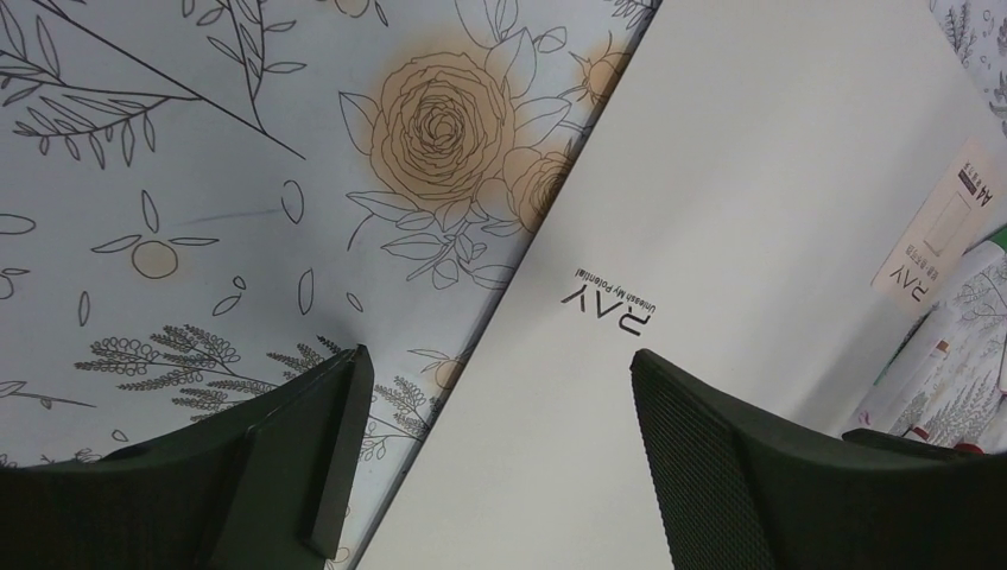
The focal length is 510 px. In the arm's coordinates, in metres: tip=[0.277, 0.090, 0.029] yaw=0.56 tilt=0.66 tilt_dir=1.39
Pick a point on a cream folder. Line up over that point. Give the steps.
Cream folder: pixel (795, 113)
Going straight down, the gripper lands at: (470, 326)
Gap right in the image ~ 0.132 m
Gap up in the image ~ 0.064 m
Image right, in the arm's axes = (cos(yaw), sin(yaw)) = (cos(0.56), sin(0.56)) = (0.847, 0.531)
Image up, in the arm's axes = (-sin(yaw), cos(yaw)) = (-0.531, 0.847)
Move = gap right * image right + gap up * image up = 0.132 * (0.847, 0.531) + 0.064 * (-0.531, 0.847) = (0.078, 0.124) m
Target = tip + move = (0.277, 0.090) + (0.078, 0.124) = (0.355, 0.214) m
Distance to move = sqrt(0.078**2 + 0.124**2) = 0.146 m
Lined up to begin with (within 0.02 m)? 0.146 >= 0.02, so no
